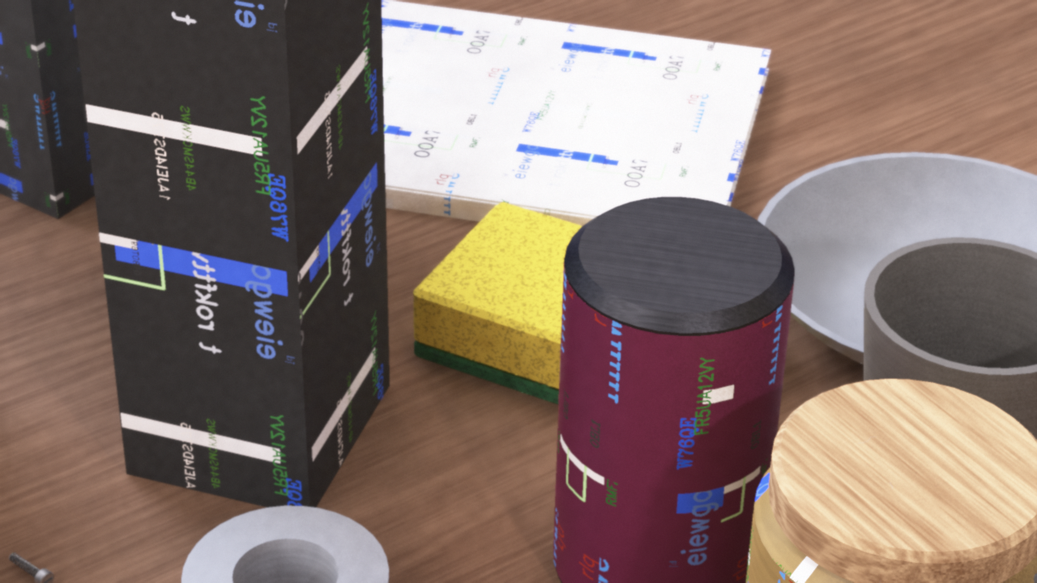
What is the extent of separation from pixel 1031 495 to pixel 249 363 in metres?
0.25

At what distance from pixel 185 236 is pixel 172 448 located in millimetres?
87

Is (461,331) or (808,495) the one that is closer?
(808,495)

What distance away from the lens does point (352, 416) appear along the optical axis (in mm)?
742

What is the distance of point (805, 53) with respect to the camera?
972 millimetres

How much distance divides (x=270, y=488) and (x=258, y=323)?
6.7 cm

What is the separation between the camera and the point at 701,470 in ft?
2.10

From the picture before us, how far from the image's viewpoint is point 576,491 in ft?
2.17

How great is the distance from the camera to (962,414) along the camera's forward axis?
58.1cm

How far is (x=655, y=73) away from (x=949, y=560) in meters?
0.43

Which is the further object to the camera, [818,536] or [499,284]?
[499,284]

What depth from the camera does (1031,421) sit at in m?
0.65

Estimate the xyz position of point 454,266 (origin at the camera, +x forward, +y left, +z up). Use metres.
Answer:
(0.786, 0.022, 0.009)

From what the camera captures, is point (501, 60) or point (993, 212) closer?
point (993, 212)

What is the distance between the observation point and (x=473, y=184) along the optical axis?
2.837 ft

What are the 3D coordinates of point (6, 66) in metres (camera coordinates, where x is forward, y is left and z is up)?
(0.828, 0.190, 0.084)

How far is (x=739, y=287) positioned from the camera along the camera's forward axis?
0.62m
